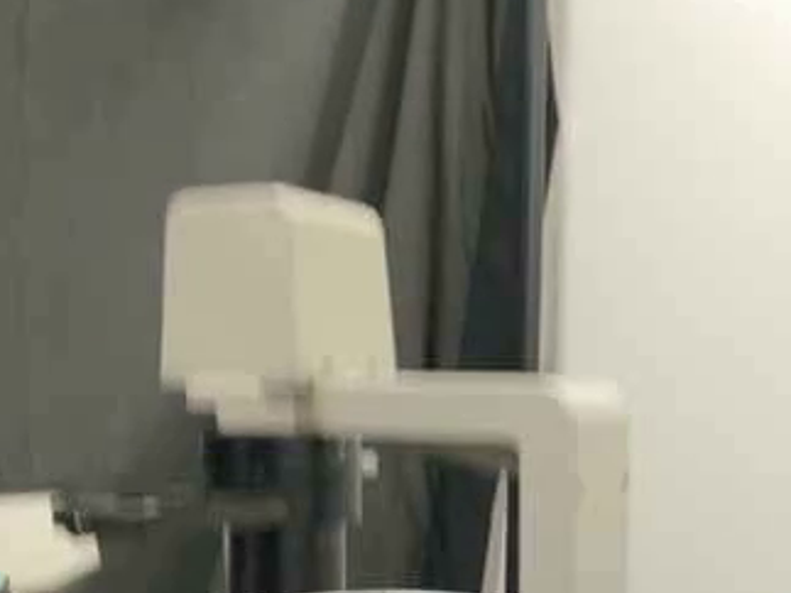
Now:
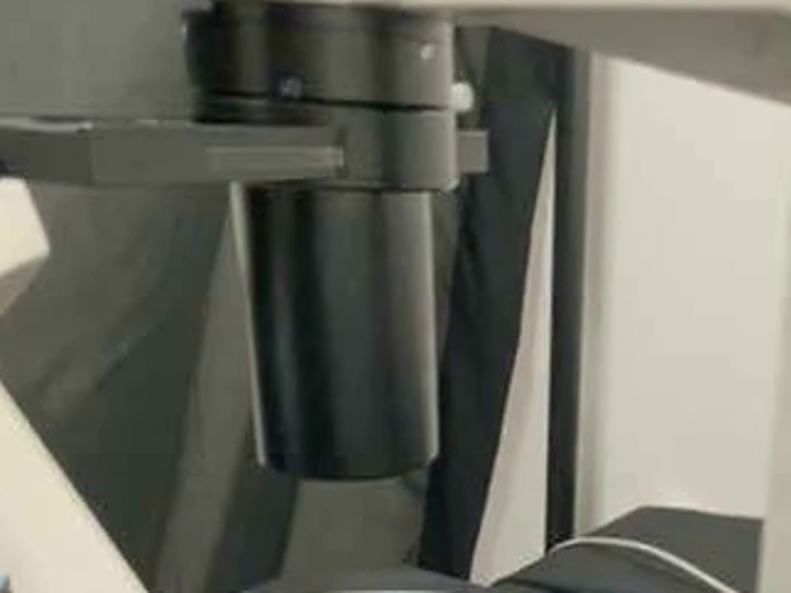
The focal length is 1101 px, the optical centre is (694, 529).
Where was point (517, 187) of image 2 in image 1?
[475, 479]
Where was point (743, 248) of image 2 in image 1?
[658, 522]
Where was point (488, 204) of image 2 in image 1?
[451, 493]
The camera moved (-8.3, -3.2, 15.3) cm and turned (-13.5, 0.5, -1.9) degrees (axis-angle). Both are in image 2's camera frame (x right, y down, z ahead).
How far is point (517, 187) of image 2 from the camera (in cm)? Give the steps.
In image 1: (475, 479)
Lens distortion: small
Corrected for the turn = (475, 479) rotated by (13.5, -0.5, 1.9) degrees = (462, 203)
Parallax in x = 462 - 517 = -55 px
Pixels from centre = 462 - 694 = -232 px
Depth = (focal length * move right - pixels from centre * move ahead) / parallax = (1101 * (-8.3) - (-232) * 15.3) / (-55) = (-9138.3 - (-3549.6)) / (-55) = -5588.7 / (-55) = 101.6 cm
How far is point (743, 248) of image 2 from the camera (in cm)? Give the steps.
In image 1: (658, 522)
Lens distortion: small
Corrected for the turn = (658, 522) rotated by (13.5, -0.5, 1.9) degrees = (652, 256)
Parallax in x = 652 - 743 = -91 px
Pixels from centre = 652 - 694 = -42 px
Depth = (focal length * move right - pixels from centre * move ahead) / parallax = (1101 * (-8.3) - (-42) * 15.3) / (-91) = (-9138.3 - (-642.6)) / (-91) = -8495.7 / (-91) = 93.4 cm
